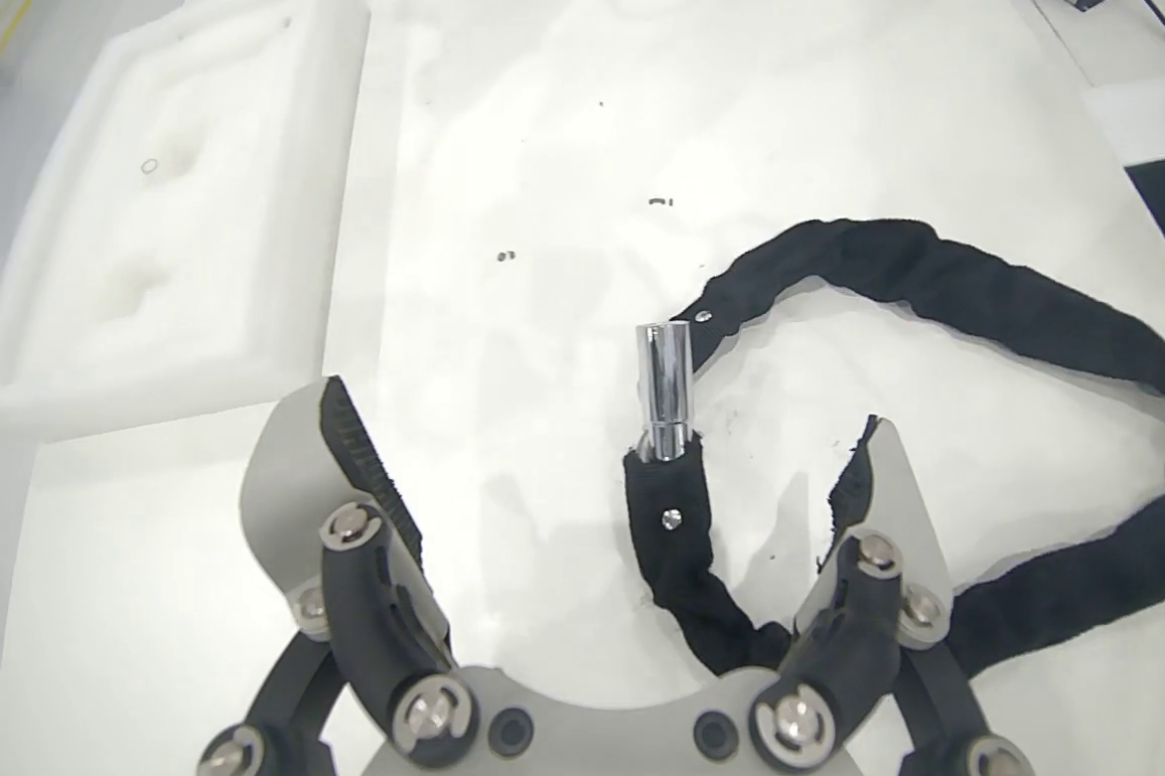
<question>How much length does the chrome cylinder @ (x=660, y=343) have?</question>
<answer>4.7 centimeters.</answer>
